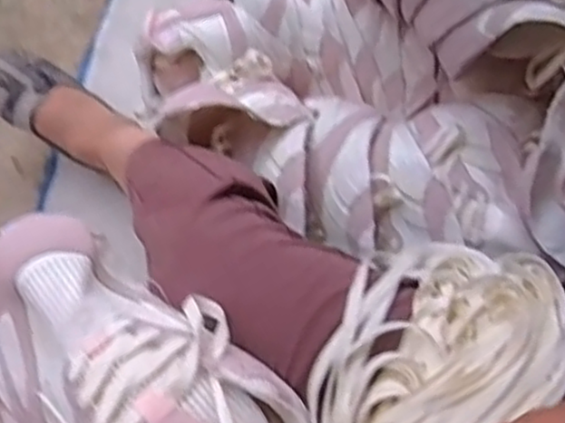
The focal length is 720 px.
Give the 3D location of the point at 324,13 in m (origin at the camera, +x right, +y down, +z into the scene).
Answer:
(0.046, -0.220, 0.796)

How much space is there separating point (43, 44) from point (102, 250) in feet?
2.046

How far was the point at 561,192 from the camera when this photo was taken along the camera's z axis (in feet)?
2.236

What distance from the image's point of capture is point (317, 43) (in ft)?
2.636

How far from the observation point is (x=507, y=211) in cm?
69.4

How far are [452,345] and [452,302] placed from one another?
0.089 ft

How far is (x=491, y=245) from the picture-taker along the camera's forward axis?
686 mm

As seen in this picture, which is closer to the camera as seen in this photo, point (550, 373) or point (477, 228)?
point (550, 373)

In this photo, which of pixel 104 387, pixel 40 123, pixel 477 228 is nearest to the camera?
pixel 104 387

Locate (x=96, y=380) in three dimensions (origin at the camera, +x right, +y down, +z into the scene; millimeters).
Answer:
(-104, 95, 406)

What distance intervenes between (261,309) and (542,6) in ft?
1.331

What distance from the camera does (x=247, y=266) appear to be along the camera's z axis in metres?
0.465

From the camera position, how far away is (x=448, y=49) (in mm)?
688

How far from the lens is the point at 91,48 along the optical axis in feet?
3.200

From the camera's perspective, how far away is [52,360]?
0.424 m

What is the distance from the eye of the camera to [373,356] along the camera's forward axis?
0.434 m

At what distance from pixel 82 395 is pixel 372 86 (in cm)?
51.8

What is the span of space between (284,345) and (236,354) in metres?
0.030

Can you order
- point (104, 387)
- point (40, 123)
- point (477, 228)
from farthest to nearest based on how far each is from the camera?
point (40, 123) → point (477, 228) → point (104, 387)

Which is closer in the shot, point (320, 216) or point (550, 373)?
point (550, 373)

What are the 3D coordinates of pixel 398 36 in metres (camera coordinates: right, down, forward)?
(0.126, -0.190, 0.780)

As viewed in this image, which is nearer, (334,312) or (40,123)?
(334,312)

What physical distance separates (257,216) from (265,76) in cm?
28.2
